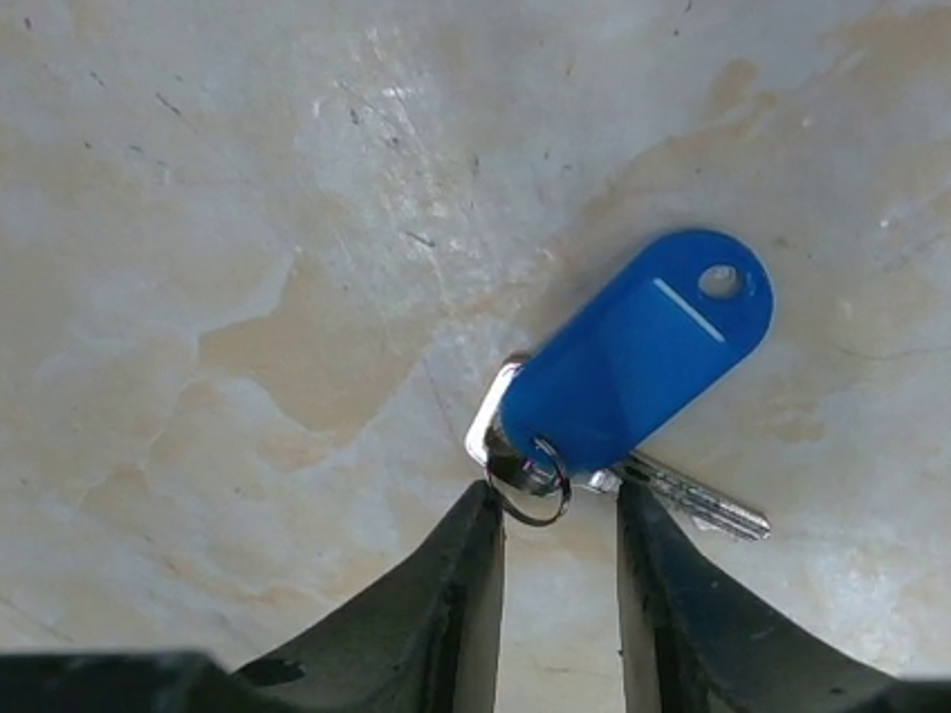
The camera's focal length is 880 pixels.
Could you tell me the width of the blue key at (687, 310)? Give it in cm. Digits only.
2.1
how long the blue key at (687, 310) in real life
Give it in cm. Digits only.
4.8
